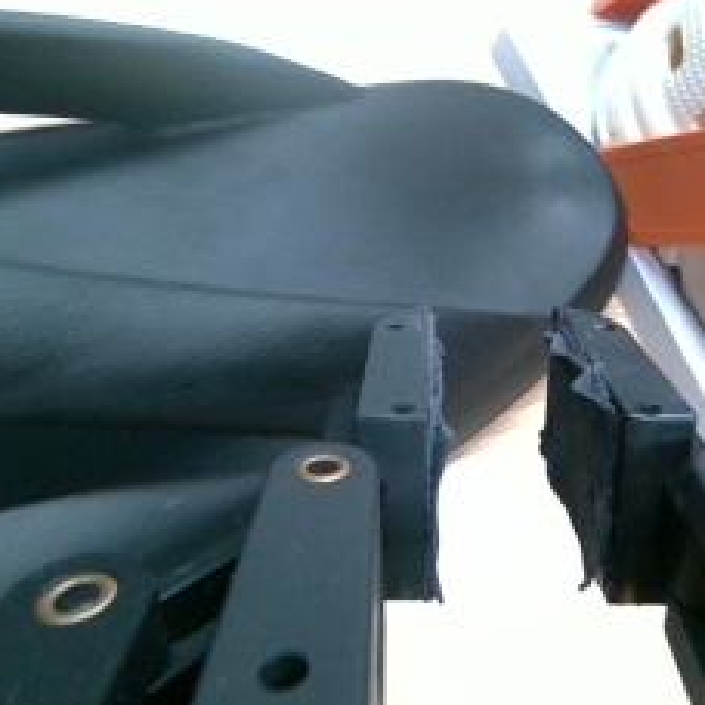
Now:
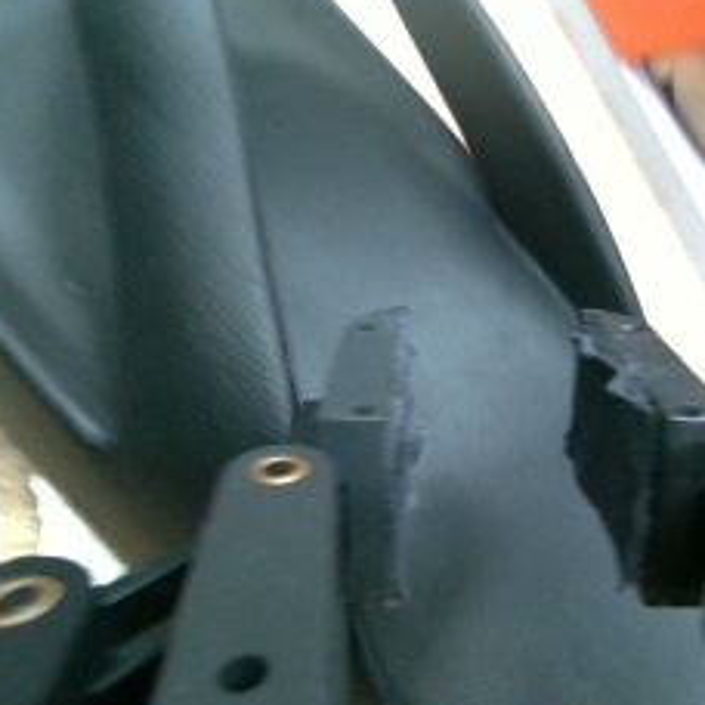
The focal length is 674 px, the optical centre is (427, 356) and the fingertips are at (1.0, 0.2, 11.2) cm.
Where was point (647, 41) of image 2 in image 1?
[654, 226]
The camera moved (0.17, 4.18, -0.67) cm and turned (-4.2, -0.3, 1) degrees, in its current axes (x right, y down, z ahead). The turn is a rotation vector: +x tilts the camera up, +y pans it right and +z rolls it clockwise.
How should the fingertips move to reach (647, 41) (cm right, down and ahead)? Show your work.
In image 1: (654, 226)
Lens distortion: small
With the camera's turn undone = (654, 226) rotated by (4.2, 0.3, -1) degrees = (659, 170)
Shift in y = 170 - 41 = 129 px
Pixels from centre = 170 - 356 = -186 px
Depth = (focal length * move down - pixels from centre * move ahead) / shift = (674 * 4.18 - (-186) * (-0.67)) / 129 = (2817.32 - 124.62) / 129 = 2692.7 / 129 = 20.9 cm
Right of the camera = (x - centre x) * depth / focal length = (647 - 427) * 20.9 / 674 = 6.8 cm
Down from the camera = (y - centre y) * depth / focal length = (41 - 356) * 20.9 / 674 = -9.8 cm
Offset = (right, down, depth) - fingertips = (6.8, -9.8, 20.9) - (1.0, 0.2, 11.2) = (5.8, -10.0, 9.7) cm
Between the fingers? no
